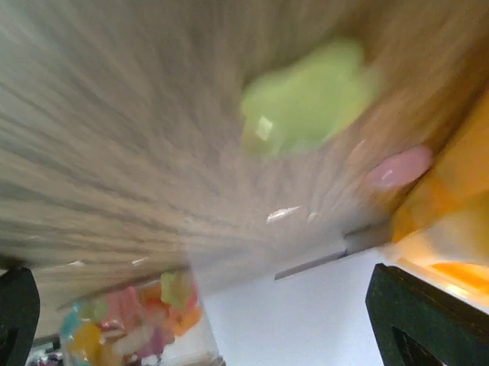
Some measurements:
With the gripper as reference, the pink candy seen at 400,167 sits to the right.
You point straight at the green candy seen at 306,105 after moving 1.7 cm to the right and 5.5 cm up.
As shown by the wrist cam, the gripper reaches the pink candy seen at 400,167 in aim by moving up.
